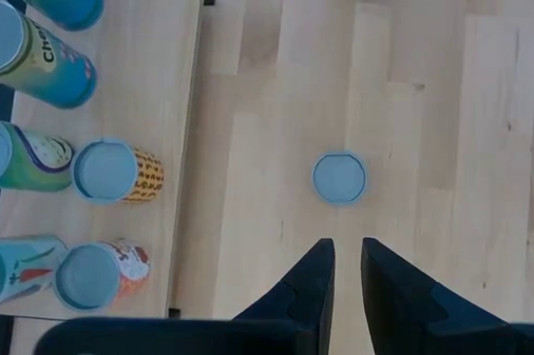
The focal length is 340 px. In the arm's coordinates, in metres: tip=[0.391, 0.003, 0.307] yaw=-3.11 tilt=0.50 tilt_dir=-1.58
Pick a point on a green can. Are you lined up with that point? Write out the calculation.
Green can: at (20, 157)
Spot straight below the gripper: (318, 247)
Offset right in the picture ~ -0.274 m
Offset up in the picture ~ 0.083 m
Picture right, in the arm's axes = (cos(yaw), sin(yaw)) = (cos(-3.11), sin(-3.11)) = (-1.000, -0.032)
Picture up, in the arm's axes = (-sin(yaw), cos(yaw)) = (0.032, -1.000)
Move = offset right * picture right + offset up * picture up = -0.274 * (-1.000, -0.032) + 0.083 * (0.032, -1.000) = (0.277, -0.074) m
Goal = tip + move = (0.391, 0.003) + (0.277, -0.074) = (0.668, -0.071) m
Distance to move = sqrt(0.277**2 + (-0.074)**2) = 0.287 m
Lined up (within 0.02 m)? 0.287 >= 0.02, so no
